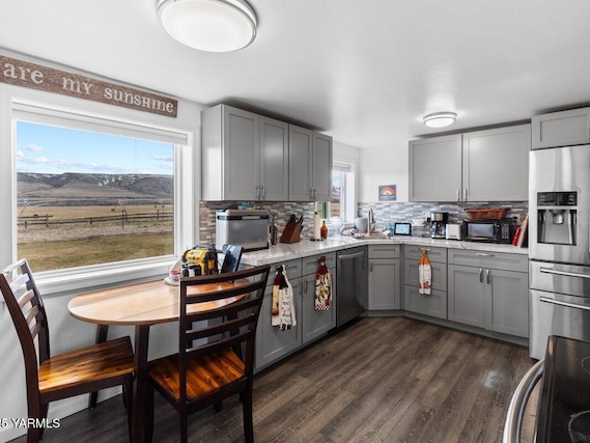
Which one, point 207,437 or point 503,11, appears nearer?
point 503,11

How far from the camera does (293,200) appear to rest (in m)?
3.33

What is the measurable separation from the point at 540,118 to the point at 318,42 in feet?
7.87

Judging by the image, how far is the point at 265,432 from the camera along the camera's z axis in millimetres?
1885

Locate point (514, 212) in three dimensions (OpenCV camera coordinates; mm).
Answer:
(2464, -106, 3485)

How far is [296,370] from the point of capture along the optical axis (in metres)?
2.58

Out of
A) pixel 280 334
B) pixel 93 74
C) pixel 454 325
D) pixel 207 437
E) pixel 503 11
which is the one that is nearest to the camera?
pixel 503 11

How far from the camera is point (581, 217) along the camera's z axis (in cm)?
258

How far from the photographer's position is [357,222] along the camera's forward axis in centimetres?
441

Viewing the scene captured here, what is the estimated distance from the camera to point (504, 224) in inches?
130

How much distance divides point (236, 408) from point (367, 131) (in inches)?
123

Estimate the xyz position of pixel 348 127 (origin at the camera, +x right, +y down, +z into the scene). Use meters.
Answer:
(0.62, -1.08, 3.61)

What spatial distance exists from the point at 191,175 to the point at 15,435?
2.04 m

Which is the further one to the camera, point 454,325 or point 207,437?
point 454,325

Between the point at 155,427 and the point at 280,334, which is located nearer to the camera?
the point at 155,427

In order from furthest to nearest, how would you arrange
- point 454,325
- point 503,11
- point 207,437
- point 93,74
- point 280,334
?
1. point 454,325
2. point 280,334
3. point 93,74
4. point 207,437
5. point 503,11

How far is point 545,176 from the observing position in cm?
276

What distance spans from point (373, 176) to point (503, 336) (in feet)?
8.48

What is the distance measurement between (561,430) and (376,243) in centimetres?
313

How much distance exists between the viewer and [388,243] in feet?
12.1

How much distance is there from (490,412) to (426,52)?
231cm

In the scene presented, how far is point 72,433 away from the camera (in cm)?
192

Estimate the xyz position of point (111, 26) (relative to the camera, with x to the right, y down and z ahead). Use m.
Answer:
(-0.94, -1.00, 1.64)
